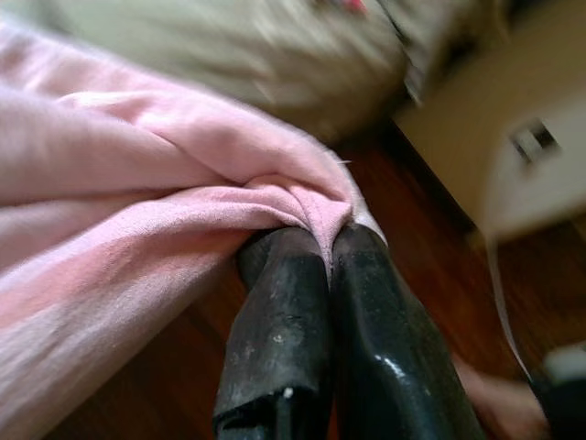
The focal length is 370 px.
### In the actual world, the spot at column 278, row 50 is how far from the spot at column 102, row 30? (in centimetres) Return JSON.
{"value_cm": 20.1}

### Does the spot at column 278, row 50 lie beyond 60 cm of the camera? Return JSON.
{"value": false}

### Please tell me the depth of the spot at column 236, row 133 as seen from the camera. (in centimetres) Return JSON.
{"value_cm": 9.7}

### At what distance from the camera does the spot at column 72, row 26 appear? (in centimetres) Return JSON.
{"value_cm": 25.6}

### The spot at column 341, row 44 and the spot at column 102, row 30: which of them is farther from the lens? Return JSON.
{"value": "spot at column 341, row 44"}

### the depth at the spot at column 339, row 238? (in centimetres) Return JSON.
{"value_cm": 8.1}

